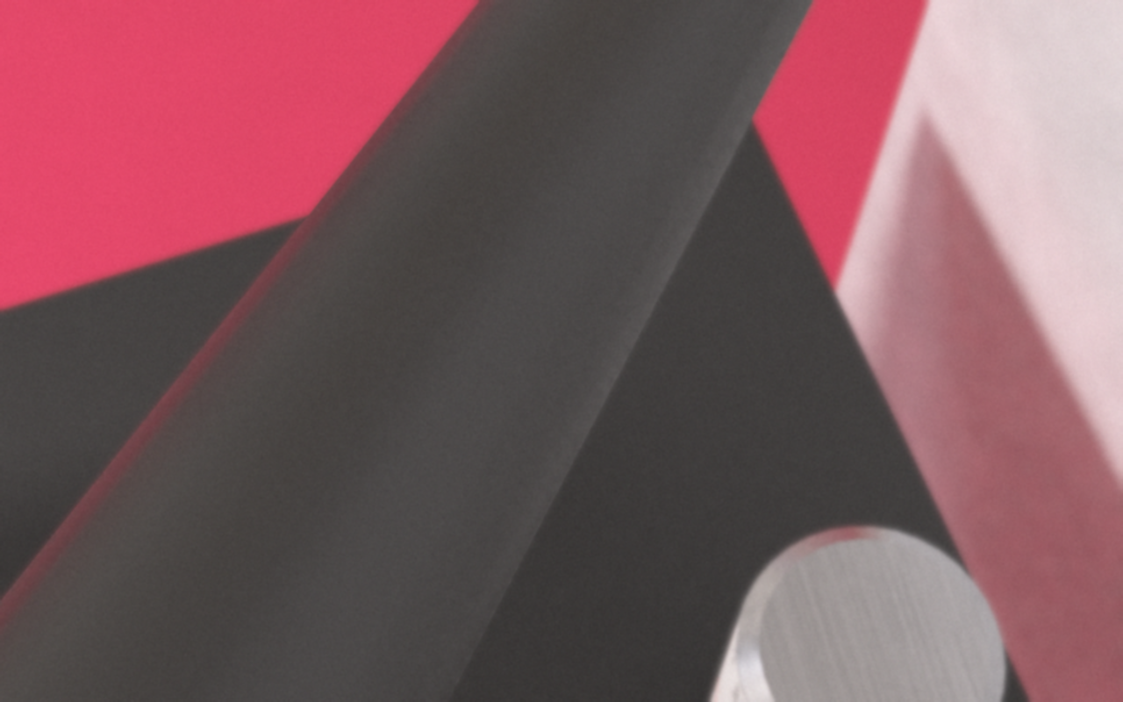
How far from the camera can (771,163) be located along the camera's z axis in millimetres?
533

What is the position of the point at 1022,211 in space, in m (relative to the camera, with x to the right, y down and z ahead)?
(0.149, -0.045, 0.547)

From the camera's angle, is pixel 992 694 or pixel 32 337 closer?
pixel 992 694

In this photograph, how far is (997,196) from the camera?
56.2 centimetres

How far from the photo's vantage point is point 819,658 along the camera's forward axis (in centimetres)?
33.0

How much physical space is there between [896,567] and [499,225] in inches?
6.58

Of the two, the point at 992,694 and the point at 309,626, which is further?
the point at 992,694

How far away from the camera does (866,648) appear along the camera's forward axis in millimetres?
331

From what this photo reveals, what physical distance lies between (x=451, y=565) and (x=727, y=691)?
7.44 inches

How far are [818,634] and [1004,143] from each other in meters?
0.262

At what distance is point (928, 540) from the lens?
0.480 m

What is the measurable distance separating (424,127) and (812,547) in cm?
15.9

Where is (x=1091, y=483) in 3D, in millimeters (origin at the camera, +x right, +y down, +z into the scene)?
(176, 44, 562)

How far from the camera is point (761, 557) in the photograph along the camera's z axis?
47.8 cm

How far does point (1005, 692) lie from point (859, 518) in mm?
62

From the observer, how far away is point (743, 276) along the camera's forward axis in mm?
516

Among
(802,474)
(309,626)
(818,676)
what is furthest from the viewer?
(802,474)

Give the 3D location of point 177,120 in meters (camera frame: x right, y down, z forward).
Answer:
(-0.287, -0.172, 1.266)

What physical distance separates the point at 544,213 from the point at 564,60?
2.9 centimetres

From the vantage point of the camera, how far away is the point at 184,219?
1231mm

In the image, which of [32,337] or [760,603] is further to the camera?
[32,337]

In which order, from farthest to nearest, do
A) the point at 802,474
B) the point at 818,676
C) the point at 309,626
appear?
1. the point at 802,474
2. the point at 818,676
3. the point at 309,626

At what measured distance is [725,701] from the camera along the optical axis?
0.360 m
